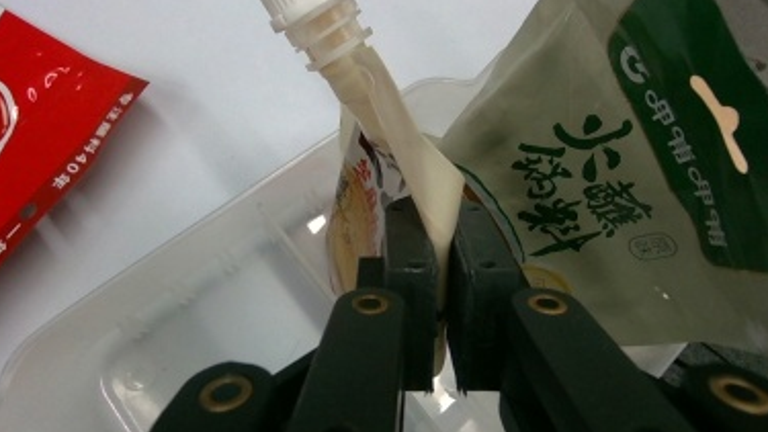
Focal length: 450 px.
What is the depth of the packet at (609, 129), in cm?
13.7
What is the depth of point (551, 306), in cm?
7.0
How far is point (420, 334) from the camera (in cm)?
8.0
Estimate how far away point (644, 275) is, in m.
0.149
